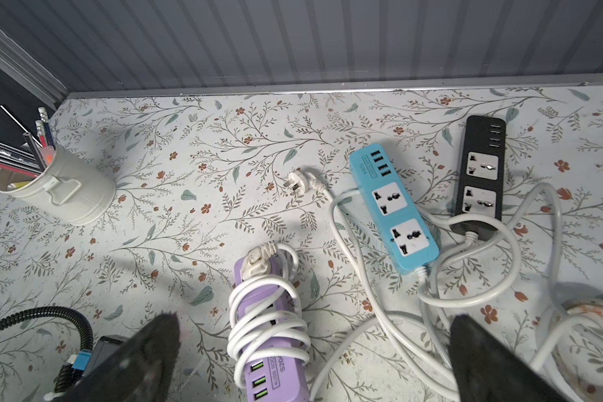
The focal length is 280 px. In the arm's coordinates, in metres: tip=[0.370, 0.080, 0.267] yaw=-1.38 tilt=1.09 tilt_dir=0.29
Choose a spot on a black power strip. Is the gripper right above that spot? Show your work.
Black power strip: pixel (481, 168)
Going straight down, the gripper lands at: (360, 367)
Offset right in the image ≈ 0.172 m
Offset up in the image ≈ 0.195 m
Image right, in the arm's axes = (cos(yaw), sin(yaw)) = (cos(-1.38), sin(-1.38)) = (0.190, -0.982)
Image up, in the arm's axes = (-sin(yaw), cos(yaw)) = (0.982, 0.190)
Move = offset right × image right + offset up × image up = 0.172 × (0.190, -0.982) + 0.195 × (0.982, 0.190) = (0.224, -0.132) m
New position = tip + move = (0.370, 0.080) + (0.224, -0.132) = (0.594, -0.052) m
Distance to move = √(0.224² + (-0.132)²) = 0.260 m
Lined up (within 0.02 m)? 0.260 ≥ 0.02, so no
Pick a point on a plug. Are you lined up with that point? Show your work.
Plug: pixel (255, 266)
Going straight down, the gripper lands at: (360, 367)
Offset right in the image ≈ -0.108 m
Offset up in the image ≈ 0.087 m
Image right, in the arm's axes = (cos(yaw), sin(yaw)) = (cos(-1.38), sin(-1.38)) = (0.190, -0.982)
Image up, in the arm's axes = (-sin(yaw), cos(yaw)) = (0.982, 0.190)
Move = offset right × image right + offset up × image up = -0.108 × (0.190, -0.982) + 0.087 × (0.982, 0.190) = (0.065, 0.123) m
New position = tip + move = (0.370, 0.080) + (0.065, 0.123) = (0.435, 0.203) m
Distance to move = √(0.065² + 0.123²) = 0.139 m
Lined up (within 0.02 m)? 0.139 ≥ 0.02, so no
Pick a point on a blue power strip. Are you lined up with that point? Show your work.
Blue power strip: pixel (396, 207)
Going straight down, the gripper lands at: (360, 367)
Offset right in the image ≈ 0.059 m
Offset up in the image ≈ 0.153 m
Image right, in the arm's axes = (cos(yaw), sin(yaw)) = (cos(-1.38), sin(-1.38)) = (0.190, -0.982)
Image up, in the arm's axes = (-sin(yaw), cos(yaw)) = (0.982, 0.190)
Move = offset right × image right + offset up × image up = 0.059 × (0.190, -0.982) + 0.153 × (0.982, 0.190) = (0.161, -0.029) m
New position = tip + move = (0.370, 0.080) + (0.161, -0.029) = (0.531, 0.051) m
Distance to move = √(0.161² + (-0.029)²) = 0.164 m
Lined up (within 0.02 m)? 0.164 ≥ 0.02, so no
